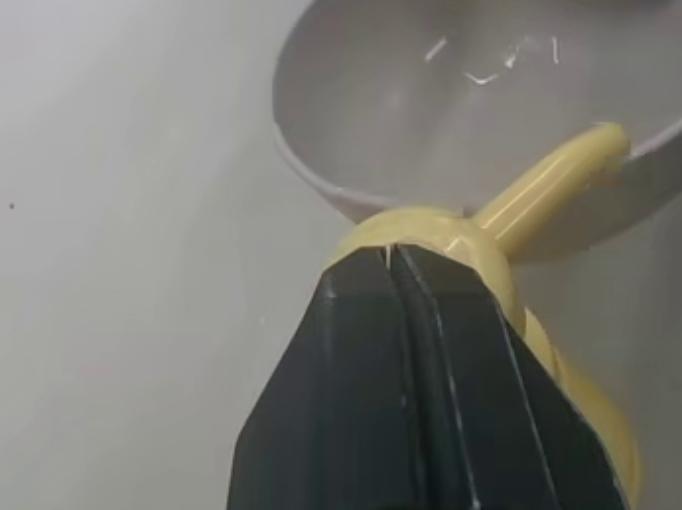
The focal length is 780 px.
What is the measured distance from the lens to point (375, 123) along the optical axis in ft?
0.834

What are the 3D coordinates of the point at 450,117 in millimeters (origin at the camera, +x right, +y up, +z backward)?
(36, 46, -256)

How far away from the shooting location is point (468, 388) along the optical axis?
0.064 metres

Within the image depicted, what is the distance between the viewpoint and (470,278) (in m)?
0.077

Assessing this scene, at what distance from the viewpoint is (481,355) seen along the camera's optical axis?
0.220 ft

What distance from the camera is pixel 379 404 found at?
0.063m

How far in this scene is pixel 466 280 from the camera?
0.076 m

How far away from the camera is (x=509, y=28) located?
25.6 centimetres

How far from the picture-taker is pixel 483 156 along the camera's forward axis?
0.246 meters

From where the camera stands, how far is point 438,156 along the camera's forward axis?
0.820 feet
